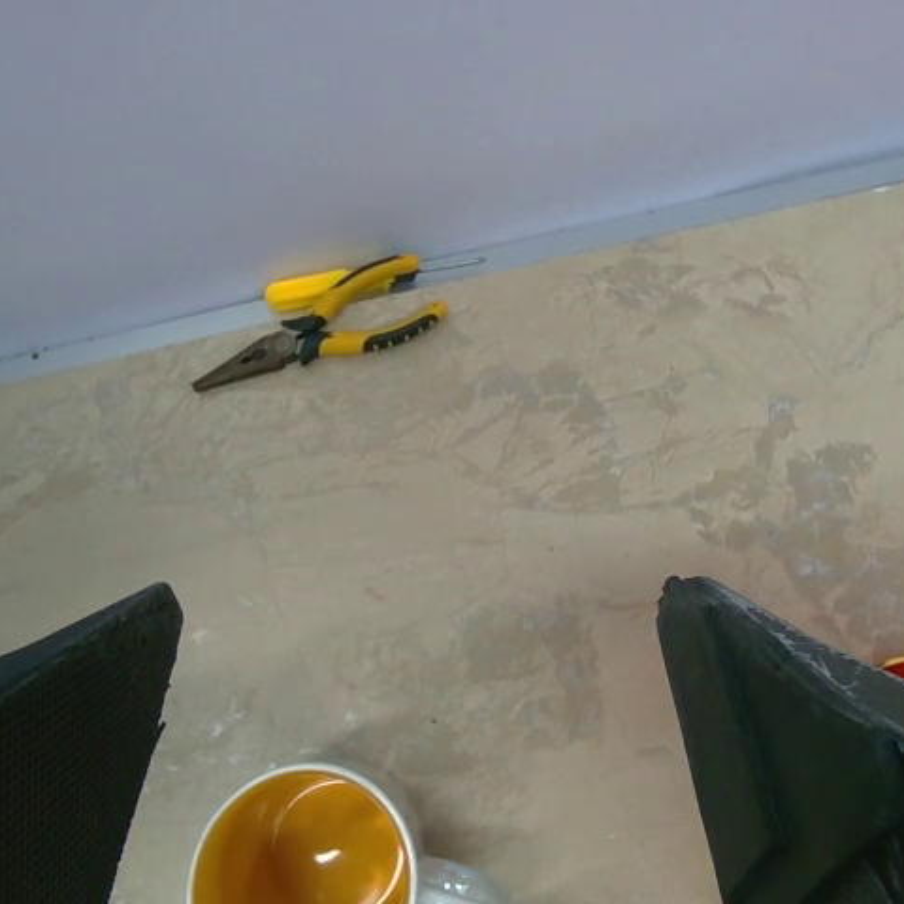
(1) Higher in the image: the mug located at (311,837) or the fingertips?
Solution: The fingertips are higher in the image.
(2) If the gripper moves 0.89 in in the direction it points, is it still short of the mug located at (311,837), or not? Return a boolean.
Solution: True
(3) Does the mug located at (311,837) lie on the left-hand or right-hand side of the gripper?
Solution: From what I can see, left.
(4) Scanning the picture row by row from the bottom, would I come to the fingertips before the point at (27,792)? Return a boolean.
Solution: False.
